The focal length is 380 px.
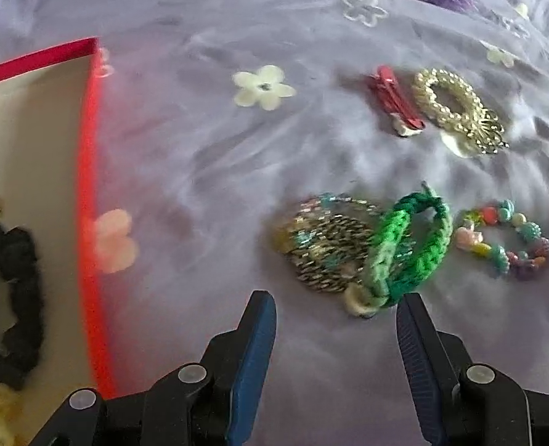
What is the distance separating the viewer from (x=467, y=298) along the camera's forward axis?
0.602ft

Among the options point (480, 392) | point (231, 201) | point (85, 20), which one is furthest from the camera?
point (85, 20)

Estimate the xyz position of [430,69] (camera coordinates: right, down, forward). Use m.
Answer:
(0.122, -0.124, 0.268)

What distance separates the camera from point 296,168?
22.3 centimetres

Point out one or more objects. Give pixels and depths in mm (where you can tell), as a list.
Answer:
- green braided bracelet [406, 248]
- red box [86, 196]: 181 mm

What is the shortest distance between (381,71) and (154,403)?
256 millimetres

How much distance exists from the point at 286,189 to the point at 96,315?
0.123 m

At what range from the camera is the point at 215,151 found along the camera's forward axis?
0.225 m

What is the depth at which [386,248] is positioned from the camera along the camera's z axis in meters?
0.181

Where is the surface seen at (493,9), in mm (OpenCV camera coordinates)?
(282, -287, 386)

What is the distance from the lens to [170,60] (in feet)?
0.850

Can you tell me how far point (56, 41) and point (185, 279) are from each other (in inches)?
9.70

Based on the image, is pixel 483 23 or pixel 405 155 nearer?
pixel 405 155

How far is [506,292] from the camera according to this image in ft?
0.603

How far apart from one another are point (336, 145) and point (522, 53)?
0.288 meters

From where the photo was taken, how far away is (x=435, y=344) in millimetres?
85

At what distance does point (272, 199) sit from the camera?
0.694ft

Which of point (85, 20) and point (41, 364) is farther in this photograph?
point (85, 20)
